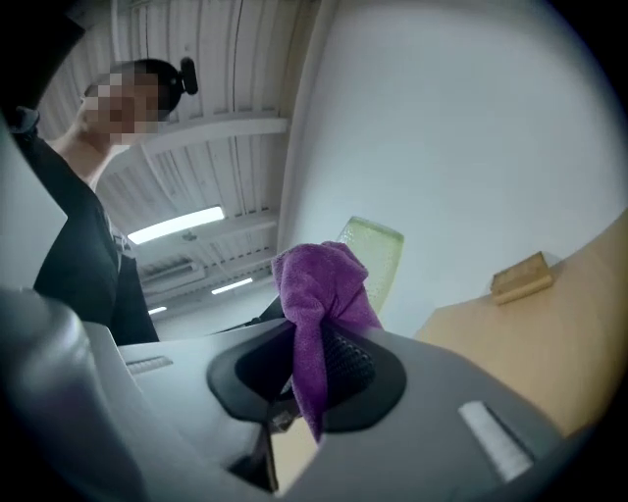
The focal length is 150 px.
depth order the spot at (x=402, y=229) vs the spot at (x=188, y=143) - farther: The spot at (x=188, y=143)
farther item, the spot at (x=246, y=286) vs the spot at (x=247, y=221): The spot at (x=246, y=286)
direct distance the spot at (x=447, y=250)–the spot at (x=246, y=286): 380.0 cm
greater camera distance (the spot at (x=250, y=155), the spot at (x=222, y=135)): The spot at (x=250, y=155)
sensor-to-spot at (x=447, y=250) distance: 51.2 cm
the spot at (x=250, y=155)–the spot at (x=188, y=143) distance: 69.8 cm
